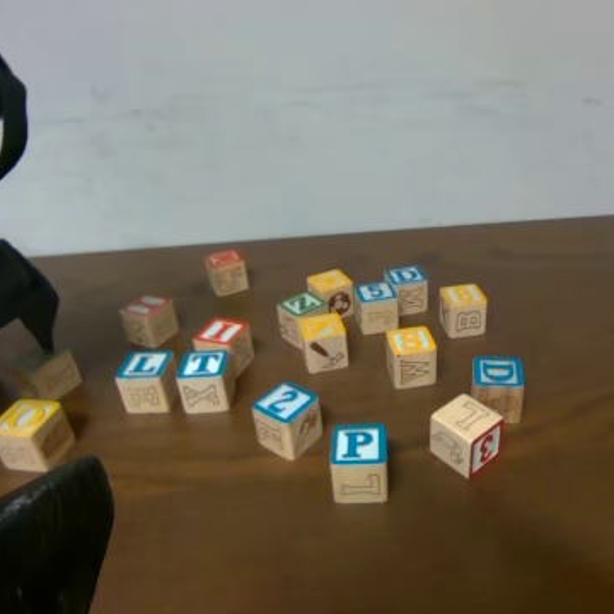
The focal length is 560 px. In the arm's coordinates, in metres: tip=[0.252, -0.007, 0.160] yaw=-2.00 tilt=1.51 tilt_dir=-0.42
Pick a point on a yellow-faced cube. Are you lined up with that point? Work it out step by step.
Yellow-faced cube: pixel (33, 437)
Spot straight below the gripper: below the image
Gap right in the image ≈ -0.210 m
Gap up in the image ≈ 0.171 m
Image right, in the arm's axes = (cos(yaw), sin(yaw)) = (cos(-2.00), sin(-2.00)) = (-0.416, -0.909)
Image up, in the arm's axes = (-sin(yaw), cos(yaw)) = (0.909, -0.416)
Move = gap right × image right + gap up × image up = -0.210 × (-0.416, -0.909) + 0.171 × (0.909, -0.416) = (0.243, 0.120) m
New position = tip + move = (0.252, -0.007) + (0.243, 0.120) = (0.495, 0.113) m
Distance to move = √(0.243² + 0.120²) = 0.271 m
Lined up (within 0.02 m)? 0.271 ≥ 0.02, so no
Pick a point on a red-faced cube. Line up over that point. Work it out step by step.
Red-faced cube: pixel (225, 335)
Spot straight below the gripper: below the image
Gap right in the image ≈ -0.124 m
Gap up in the image ≈ 0.271 m
Image right, in the arm's axes = (cos(yaw), sin(yaw)) = (cos(-2.00), sin(-2.00)) = (-0.416, -0.909)
Image up, in the arm's axes = (-sin(yaw), cos(yaw)) = (0.909, -0.416)
Move = gap right × image right + gap up × image up = -0.124 × (-0.416, -0.909) + 0.271 × (0.909, -0.416) = (0.298, 0.000) m
New position = tip + move = (0.252, -0.007) + (0.298, 0.000) = (0.550, -0.007) m
Distance to move = √(0.298² + 0.000²) = 0.298 m
Lined up already (within 0.02 m)? 0.298 ≥ 0.02, so no
